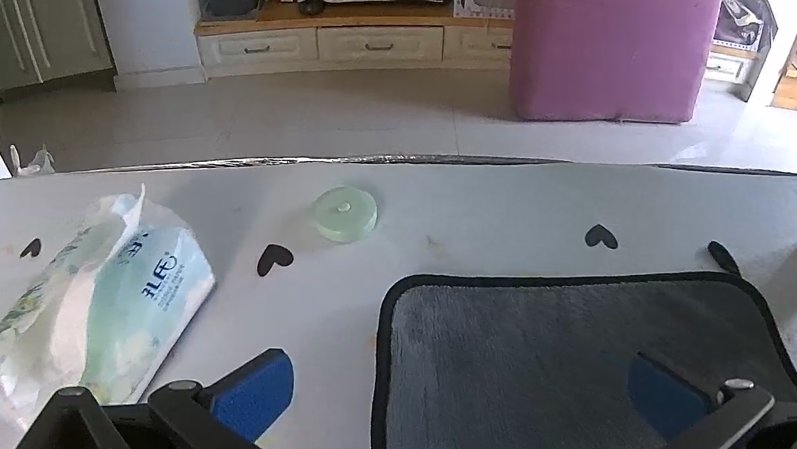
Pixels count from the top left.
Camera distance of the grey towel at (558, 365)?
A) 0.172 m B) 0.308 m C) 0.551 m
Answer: B)
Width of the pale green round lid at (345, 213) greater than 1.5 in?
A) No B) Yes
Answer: B)
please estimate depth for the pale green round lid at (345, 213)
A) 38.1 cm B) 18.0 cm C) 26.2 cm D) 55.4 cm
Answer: A)
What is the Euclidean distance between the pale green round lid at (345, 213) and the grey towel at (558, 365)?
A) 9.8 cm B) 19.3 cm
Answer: B)
